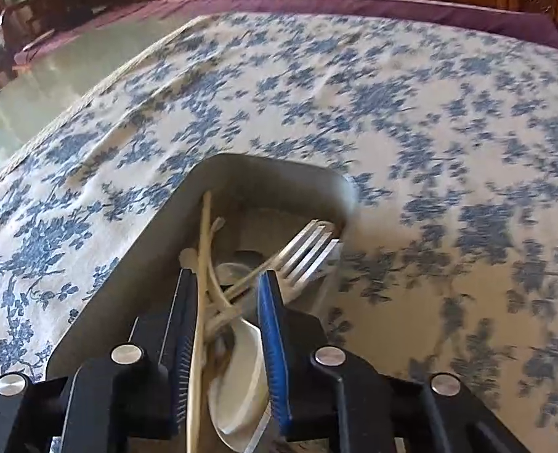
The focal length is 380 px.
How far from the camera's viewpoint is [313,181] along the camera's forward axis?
0.264m

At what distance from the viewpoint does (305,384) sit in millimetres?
78

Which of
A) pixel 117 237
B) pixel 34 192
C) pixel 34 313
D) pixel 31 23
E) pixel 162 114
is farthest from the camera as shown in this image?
pixel 31 23

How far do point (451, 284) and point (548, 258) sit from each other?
0.301 ft

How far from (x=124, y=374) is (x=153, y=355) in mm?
11

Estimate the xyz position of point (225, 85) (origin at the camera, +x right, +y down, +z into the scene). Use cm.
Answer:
(-6.7, -18.4, 46.9)

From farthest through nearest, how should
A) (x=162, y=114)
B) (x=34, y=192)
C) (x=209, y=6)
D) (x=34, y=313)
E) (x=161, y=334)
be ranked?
(x=209, y=6) → (x=162, y=114) → (x=34, y=192) → (x=34, y=313) → (x=161, y=334)

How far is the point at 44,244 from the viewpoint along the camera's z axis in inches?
12.14

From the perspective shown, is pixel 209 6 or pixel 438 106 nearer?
pixel 438 106

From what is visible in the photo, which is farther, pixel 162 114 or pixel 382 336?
pixel 162 114

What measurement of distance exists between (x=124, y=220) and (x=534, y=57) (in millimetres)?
620

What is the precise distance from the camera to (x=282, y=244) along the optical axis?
0.919ft

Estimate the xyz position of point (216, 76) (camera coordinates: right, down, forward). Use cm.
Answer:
(-8.4, -20.7, 49.1)

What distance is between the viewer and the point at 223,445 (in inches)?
7.30

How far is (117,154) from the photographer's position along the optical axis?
392 millimetres

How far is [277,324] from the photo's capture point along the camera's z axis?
97mm

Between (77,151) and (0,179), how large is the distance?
12.1 centimetres

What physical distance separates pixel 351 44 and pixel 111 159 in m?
0.381

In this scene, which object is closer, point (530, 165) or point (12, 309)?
point (12, 309)

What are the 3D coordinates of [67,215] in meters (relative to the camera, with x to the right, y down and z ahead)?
(-0.204, -0.008, 0.327)

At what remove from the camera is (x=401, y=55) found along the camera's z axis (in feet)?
1.571

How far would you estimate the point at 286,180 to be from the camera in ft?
0.900
